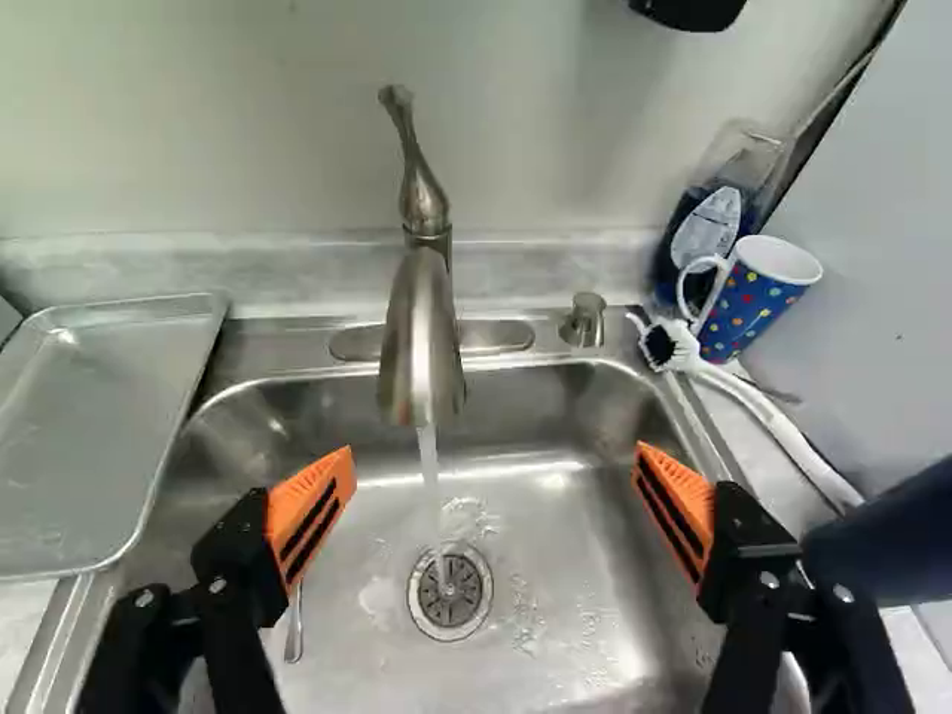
For a robot that picked up the mug, which way would it carry it to reach the faucet, left or right in the frame?
Answer:
Left.
In camera depth, does carrying the faucet to the drain take it farther from the lens or closer to the lens?
Answer:
Farther.
At a 240 mm opening, is the drain too wide for the gripper fingers?
Answer:
No.
which direction does the mug need to be dragged to reach the drain, right or left?
Answer:
Left.
Okay, so there's the faucet. Is the mug closer to the camera than that, or farther?
Answer:
Farther.
